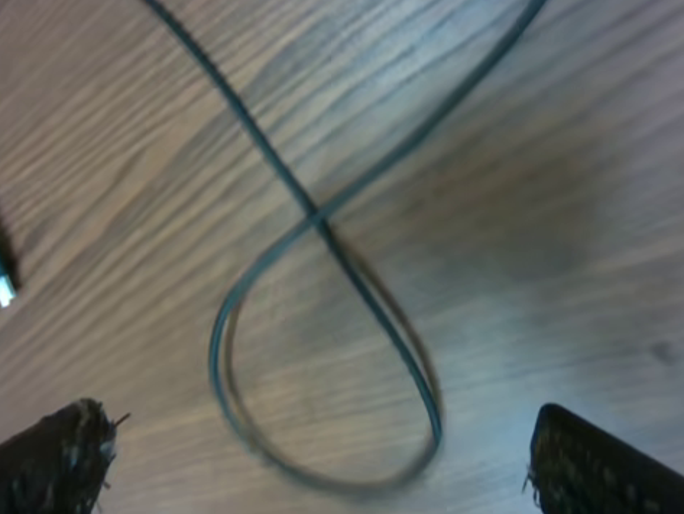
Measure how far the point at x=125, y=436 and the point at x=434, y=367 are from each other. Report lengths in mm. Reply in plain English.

A string stretched from the point at x=125, y=436 to the point at x=434, y=367 would measure 183 mm.

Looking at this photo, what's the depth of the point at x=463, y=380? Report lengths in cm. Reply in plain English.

Measured from the camera, the point at x=463, y=380 is 19.9 cm away.

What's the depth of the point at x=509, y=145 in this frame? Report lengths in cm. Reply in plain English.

Relative to the camera, the point at x=509, y=145 sits at a depth of 16.8 cm.

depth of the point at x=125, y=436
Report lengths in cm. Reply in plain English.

The distance from the camera to the point at x=125, y=436 is 26.3 cm.

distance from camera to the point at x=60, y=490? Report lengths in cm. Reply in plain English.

The distance between the lens and the point at x=60, y=490 is 7.5 cm.

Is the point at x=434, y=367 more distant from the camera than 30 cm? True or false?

false

